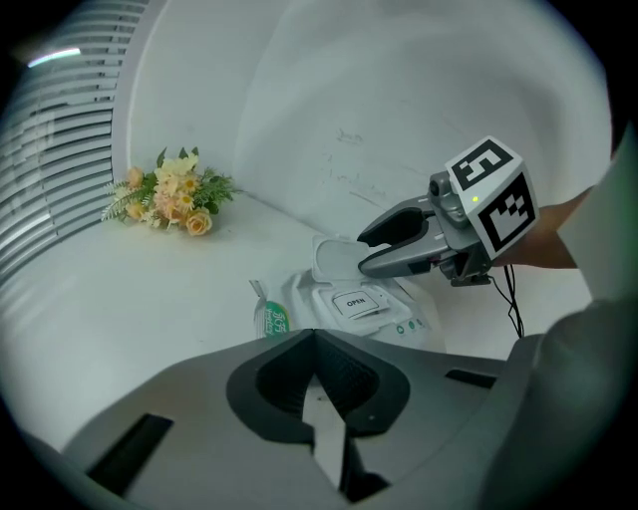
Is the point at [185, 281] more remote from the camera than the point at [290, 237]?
No.
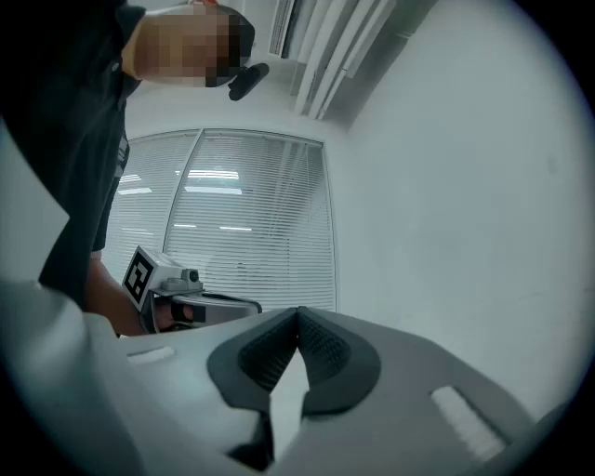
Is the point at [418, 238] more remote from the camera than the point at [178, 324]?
Yes.
